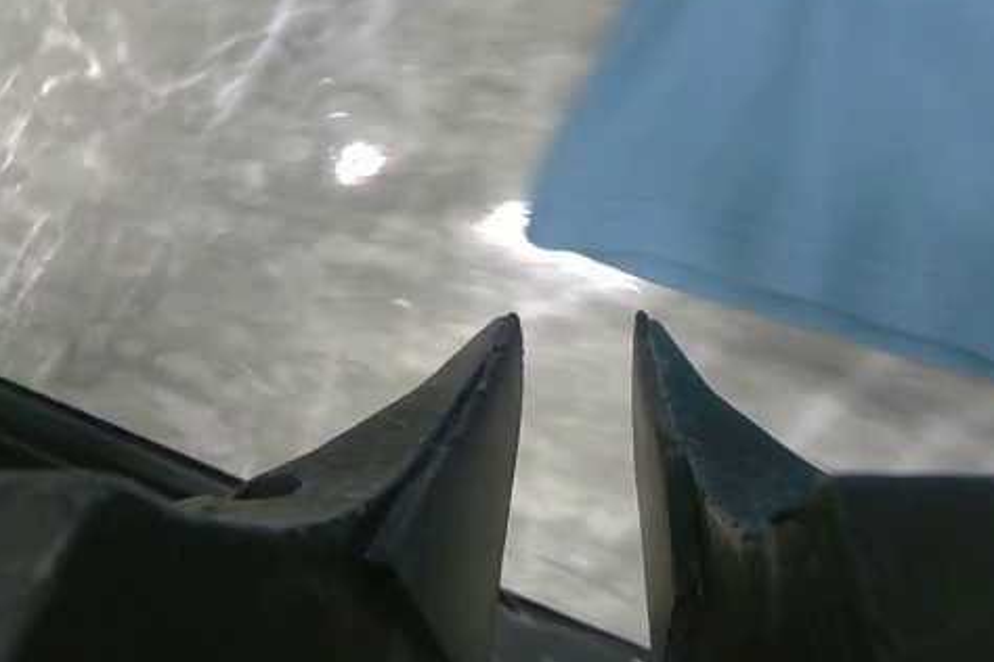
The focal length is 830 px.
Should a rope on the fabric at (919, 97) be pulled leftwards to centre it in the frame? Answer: Yes.
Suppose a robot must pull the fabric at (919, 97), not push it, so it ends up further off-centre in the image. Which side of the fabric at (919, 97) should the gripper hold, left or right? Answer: Right.
